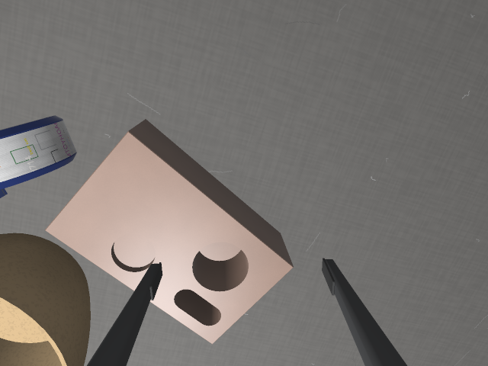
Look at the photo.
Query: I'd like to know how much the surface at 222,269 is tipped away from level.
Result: 90°.
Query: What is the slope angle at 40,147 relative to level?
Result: 55°.
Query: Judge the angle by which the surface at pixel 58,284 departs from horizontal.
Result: 80°.
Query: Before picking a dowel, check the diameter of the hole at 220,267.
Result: 44 millimetres.
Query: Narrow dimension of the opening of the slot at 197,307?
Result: 19 millimetres.
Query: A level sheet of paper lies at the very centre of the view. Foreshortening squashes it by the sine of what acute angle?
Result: 72°.
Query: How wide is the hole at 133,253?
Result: 33 millimetres.
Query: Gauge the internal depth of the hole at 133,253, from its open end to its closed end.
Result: 7 millimetres.
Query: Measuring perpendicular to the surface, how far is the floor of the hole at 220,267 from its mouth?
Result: 48 millimetres.
